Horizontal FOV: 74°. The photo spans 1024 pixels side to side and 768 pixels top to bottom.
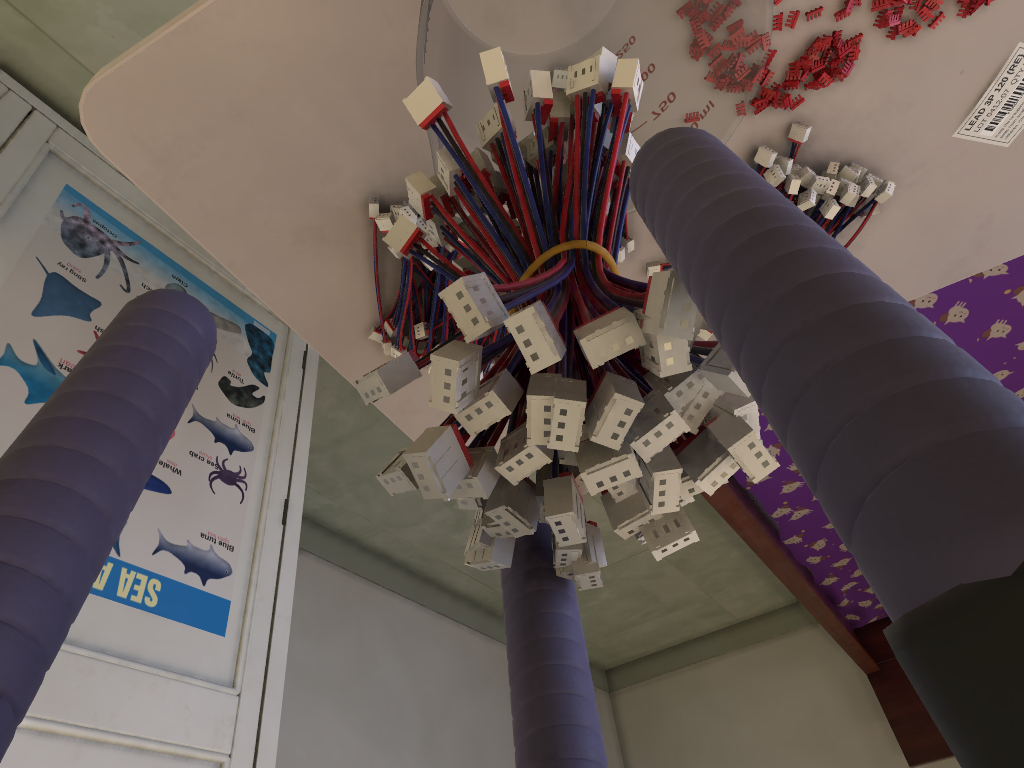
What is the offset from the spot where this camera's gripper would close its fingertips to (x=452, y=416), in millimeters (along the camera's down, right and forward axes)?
(12, -2, 4)

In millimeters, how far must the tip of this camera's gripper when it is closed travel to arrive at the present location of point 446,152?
78

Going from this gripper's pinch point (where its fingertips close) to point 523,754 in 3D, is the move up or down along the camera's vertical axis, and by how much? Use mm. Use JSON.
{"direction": "down", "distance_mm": 72}

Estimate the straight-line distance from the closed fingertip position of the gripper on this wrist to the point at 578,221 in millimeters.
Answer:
55

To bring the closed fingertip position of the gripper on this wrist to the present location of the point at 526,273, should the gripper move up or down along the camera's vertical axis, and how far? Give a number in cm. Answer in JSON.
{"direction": "up", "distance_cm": 2.2}

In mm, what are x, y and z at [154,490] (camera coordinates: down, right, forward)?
(124, -416, 784)

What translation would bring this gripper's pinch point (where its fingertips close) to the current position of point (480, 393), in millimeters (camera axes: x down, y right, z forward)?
(7, 5, -17)

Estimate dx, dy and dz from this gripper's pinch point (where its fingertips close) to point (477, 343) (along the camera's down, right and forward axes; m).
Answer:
(-0.023, -0.014, 0.328)

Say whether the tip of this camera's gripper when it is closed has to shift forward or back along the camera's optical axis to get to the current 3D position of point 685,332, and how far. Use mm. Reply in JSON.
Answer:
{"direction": "back", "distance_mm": 39}

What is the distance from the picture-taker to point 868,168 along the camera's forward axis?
44.0 centimetres

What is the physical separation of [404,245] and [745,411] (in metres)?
0.12

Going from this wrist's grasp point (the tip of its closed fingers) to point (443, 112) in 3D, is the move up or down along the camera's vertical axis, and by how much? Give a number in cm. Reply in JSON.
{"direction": "up", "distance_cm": 6.9}

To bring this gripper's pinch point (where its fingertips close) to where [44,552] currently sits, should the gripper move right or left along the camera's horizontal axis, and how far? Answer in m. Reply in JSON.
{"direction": "left", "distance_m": 0.041}

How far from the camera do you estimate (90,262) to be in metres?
0.86

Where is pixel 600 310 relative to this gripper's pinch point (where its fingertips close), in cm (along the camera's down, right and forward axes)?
(-1.0, 2.9, 0.2)

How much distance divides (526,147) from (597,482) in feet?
0.41

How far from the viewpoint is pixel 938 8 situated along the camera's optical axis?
36.7 centimetres

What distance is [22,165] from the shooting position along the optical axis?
83.5 cm

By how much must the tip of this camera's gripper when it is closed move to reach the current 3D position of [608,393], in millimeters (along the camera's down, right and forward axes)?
(7, 27, -26)

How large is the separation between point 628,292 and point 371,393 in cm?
5.5
